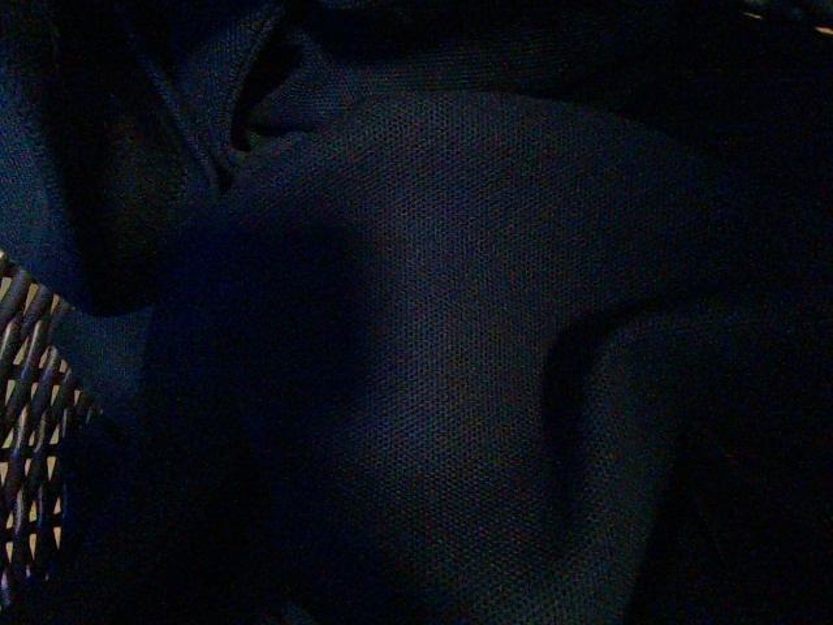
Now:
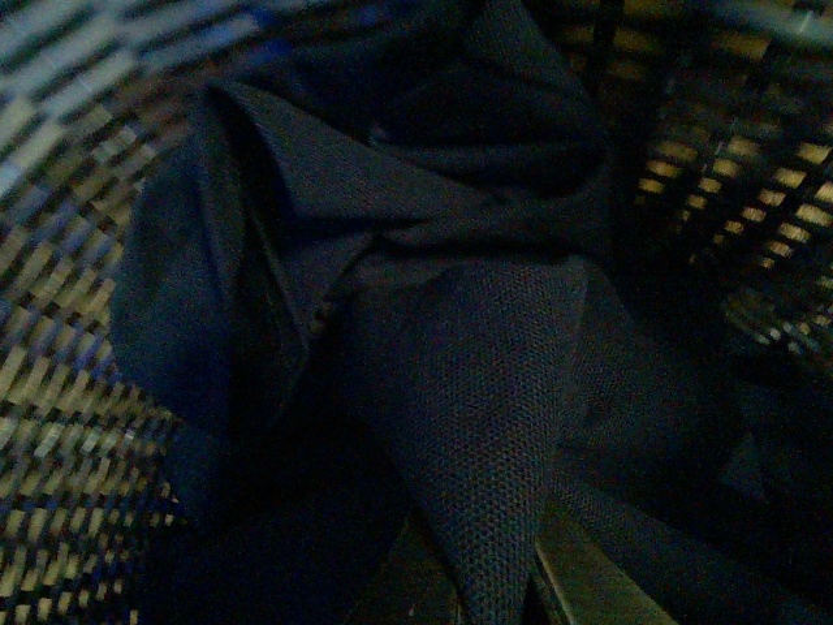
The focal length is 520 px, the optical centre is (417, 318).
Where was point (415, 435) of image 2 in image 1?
on the gripper
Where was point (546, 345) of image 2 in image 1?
on the gripper
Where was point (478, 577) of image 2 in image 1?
on the gripper
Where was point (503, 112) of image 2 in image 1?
out of view
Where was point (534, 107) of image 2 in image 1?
out of view
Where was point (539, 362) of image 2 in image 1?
on the gripper
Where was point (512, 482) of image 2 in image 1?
on the gripper
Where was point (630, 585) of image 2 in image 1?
on the gripper
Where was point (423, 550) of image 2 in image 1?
on the gripper
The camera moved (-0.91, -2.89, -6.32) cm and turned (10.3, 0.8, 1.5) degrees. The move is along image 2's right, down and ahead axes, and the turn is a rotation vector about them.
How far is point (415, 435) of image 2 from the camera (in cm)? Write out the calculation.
Match in image 1: it moves with the camera, so can't triangulate
Depth ≈ 7.6 cm
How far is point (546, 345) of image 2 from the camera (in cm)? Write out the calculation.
Match in image 1: it moves with the camera, so can't triangulate
Depth ≈ 8.1 cm
